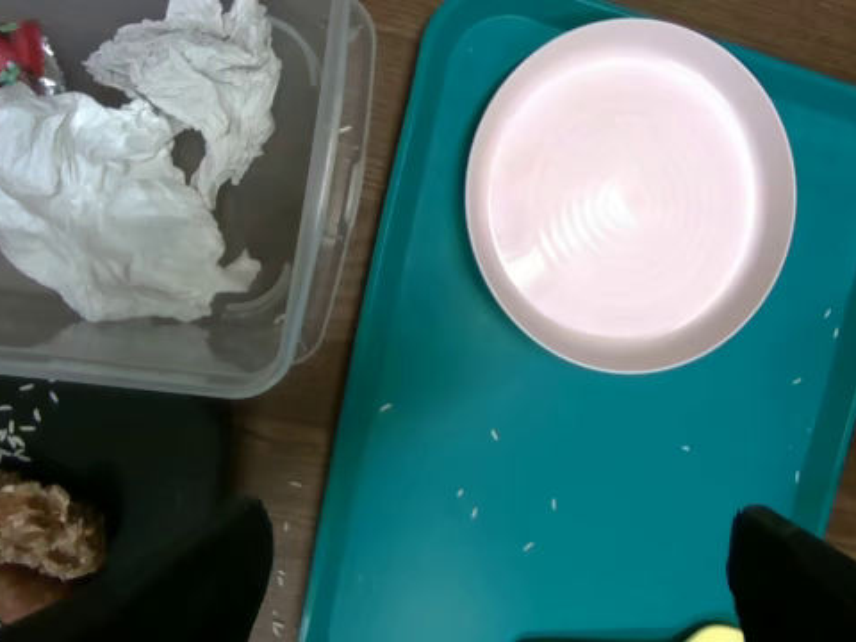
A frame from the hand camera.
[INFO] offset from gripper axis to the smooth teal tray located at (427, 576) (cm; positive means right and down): -4.3, 20.4
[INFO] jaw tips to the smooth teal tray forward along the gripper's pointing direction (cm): 16.2
